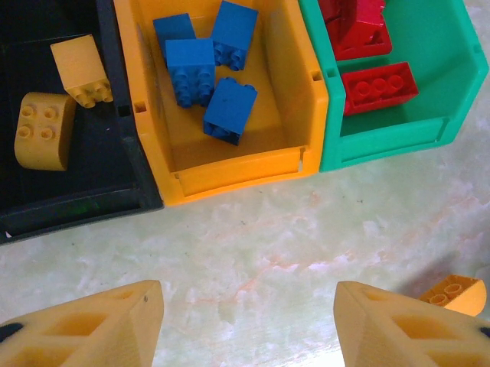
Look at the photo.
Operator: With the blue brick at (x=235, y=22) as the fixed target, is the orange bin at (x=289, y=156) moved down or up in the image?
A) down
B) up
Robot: B)
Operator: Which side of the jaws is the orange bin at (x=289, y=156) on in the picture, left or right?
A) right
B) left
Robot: A)
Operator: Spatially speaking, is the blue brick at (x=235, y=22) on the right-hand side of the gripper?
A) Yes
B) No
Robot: B)
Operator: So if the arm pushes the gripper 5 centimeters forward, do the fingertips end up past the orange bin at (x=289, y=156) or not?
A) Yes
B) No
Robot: B)
